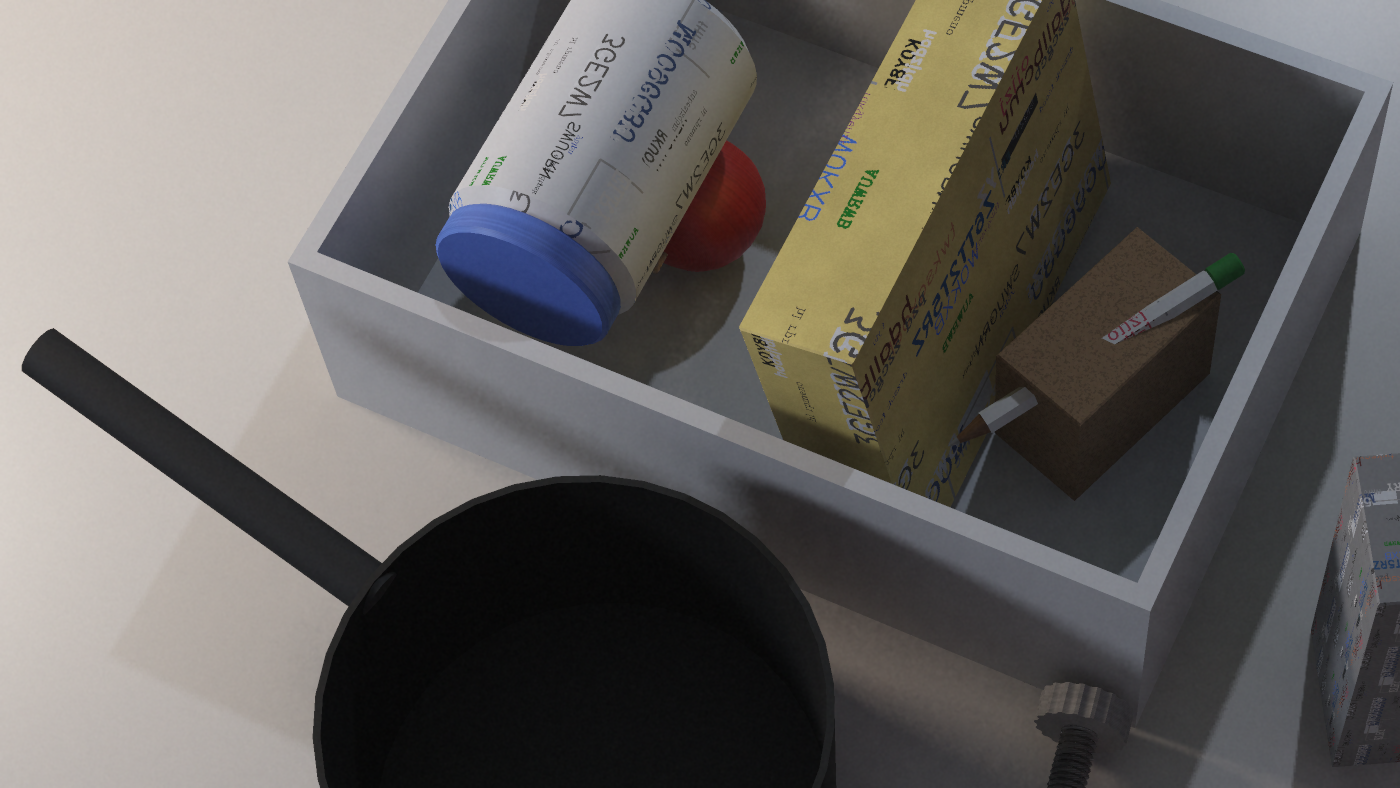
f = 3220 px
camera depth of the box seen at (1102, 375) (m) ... 1.32
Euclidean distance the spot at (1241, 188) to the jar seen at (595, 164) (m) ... 0.31
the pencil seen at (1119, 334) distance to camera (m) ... 1.33
